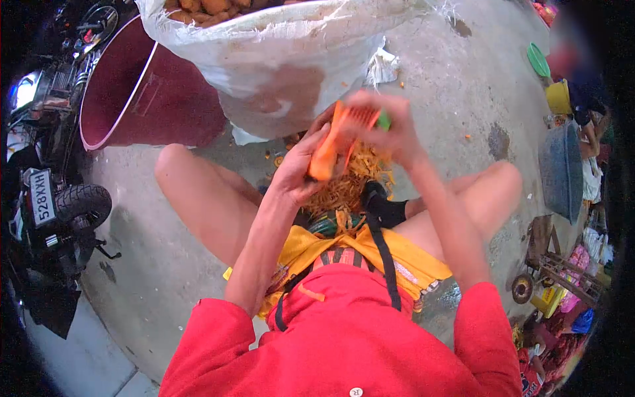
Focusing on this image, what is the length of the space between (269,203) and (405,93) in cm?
76.1

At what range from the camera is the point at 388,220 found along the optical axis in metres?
0.585

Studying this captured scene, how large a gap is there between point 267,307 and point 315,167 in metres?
0.292

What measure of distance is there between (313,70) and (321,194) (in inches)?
19.37

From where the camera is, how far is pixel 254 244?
0.324m

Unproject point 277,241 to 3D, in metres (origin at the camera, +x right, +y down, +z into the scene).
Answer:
(-0.053, 0.069, 0.328)

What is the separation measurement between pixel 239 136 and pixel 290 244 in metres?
0.505

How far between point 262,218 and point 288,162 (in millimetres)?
98

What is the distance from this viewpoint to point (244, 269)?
322 mm

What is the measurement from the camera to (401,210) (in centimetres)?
56.3

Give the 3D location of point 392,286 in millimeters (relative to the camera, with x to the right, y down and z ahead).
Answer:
(156, 164, 337)

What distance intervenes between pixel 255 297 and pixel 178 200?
228 millimetres

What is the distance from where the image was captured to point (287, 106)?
1.499ft

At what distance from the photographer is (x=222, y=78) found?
0.336 metres

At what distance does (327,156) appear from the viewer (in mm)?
298

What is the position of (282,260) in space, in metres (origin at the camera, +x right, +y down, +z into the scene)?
(-0.055, 0.122, 0.389)

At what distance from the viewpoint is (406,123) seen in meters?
0.240

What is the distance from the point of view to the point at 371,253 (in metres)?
0.384
